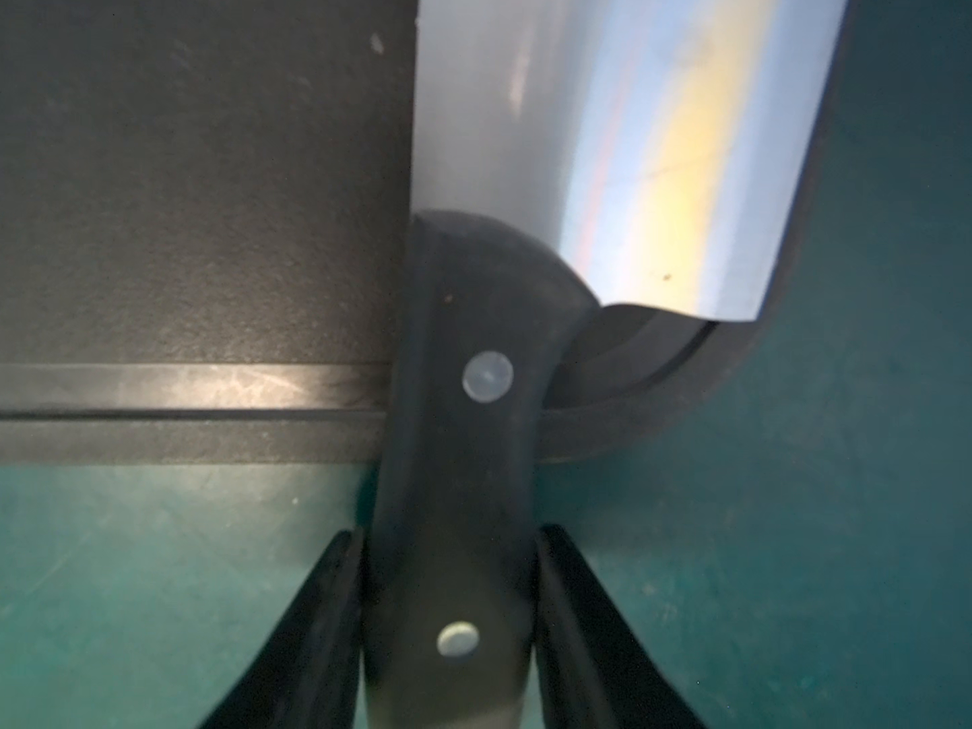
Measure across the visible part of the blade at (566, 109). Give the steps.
Physical size: about 6.7 cm
Edges: (415, 103), (813, 121)
Apparent size = sqrt((813 - 415)^2 + (121 - 103)^2) = 398 px
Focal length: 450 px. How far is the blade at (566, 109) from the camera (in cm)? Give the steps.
Distance from the camera = focal length * physical size / apparent size = 450 * 6.7 / 398 = 7.6 cm
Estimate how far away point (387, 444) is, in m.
0.07
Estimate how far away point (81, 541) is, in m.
0.10
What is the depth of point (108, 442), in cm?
9.0
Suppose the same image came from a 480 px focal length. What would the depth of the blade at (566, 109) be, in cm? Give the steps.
Distance from the camera = focal length * physical size / apparent size = 480 * 6.7 / 398 = 8.1 cm
